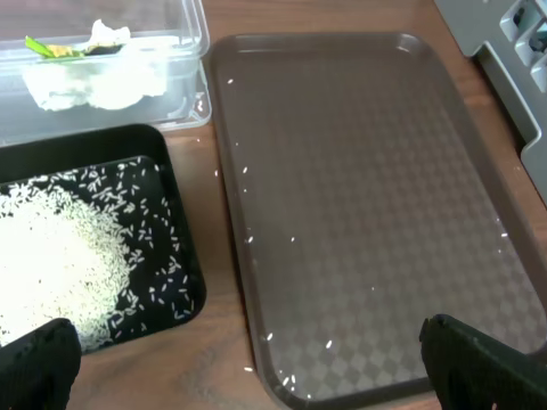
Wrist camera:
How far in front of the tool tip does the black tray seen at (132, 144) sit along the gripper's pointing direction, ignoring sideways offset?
27.7 cm

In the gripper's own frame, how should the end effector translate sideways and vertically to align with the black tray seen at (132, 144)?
11.2 cm left, then 3.2 cm down

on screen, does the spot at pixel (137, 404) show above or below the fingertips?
below

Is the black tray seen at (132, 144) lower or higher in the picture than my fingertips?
higher

